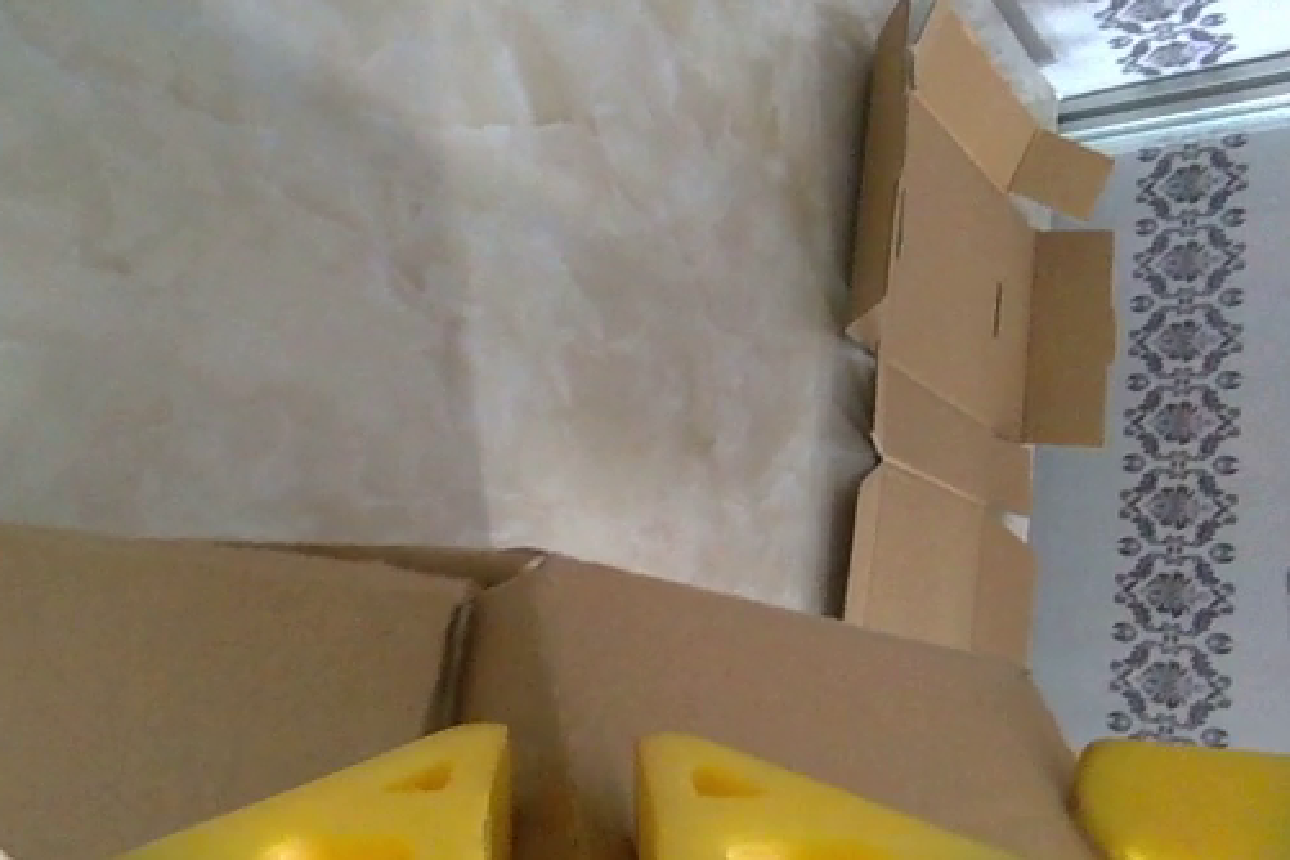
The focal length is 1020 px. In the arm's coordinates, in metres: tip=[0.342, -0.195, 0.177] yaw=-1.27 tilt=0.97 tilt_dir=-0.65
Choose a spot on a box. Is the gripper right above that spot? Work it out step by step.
Box: at (124, 691)
Spot straight below the gripper: (339, 717)
Error right in the image ~ -0.001 m
Error up in the image ~ -0.005 m, after correcting for the viewing angle (in raw pixels, the point is above the landing spot)
Image right, in the arm's axes = (cos(yaw), sin(yaw)) = (cos(-1.27), sin(-1.27)) = (0.296, -0.955)
Image up, in the arm's axes = (-sin(yaw), cos(yaw)) = (0.955, 0.296)
Move = error right * image right + error up * image up = -0.001 * (0.296, -0.955) + (-0.005) * (0.955, 0.296) = (-0.005, -0.001) m
Target = tip + move = (0.342, -0.195) + (-0.005, -0.001) = (0.337, -0.196) m
Length of the move = sqrt((-0.005)**2 + (-0.001)**2) = 0.005 m
Lined up (within 0.02 m)? 0.005 < 0.02, so yes
